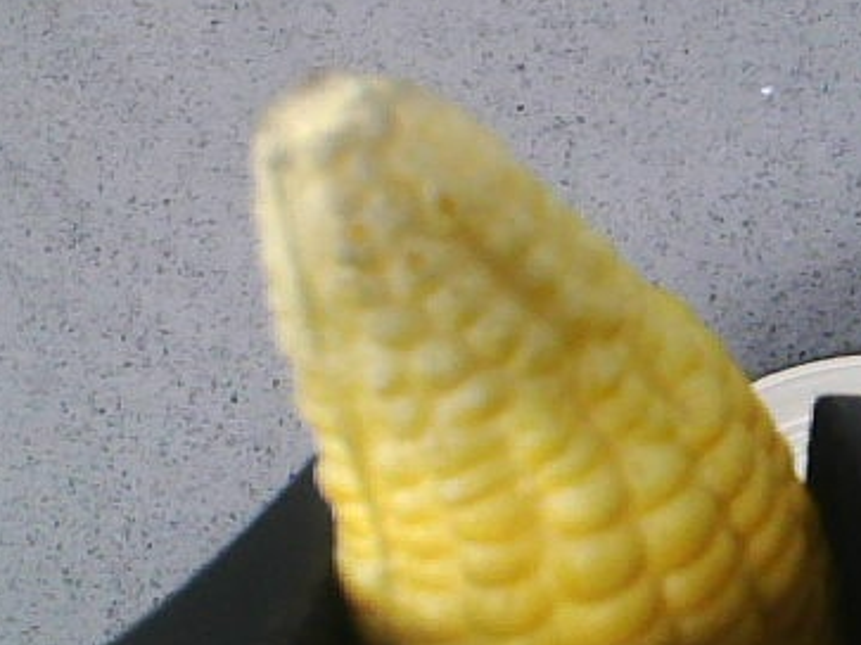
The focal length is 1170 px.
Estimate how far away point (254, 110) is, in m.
0.47
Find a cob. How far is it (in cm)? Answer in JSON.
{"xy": [584, 563], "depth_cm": 8.8}
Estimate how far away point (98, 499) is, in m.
0.42
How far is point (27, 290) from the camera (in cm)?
45.7
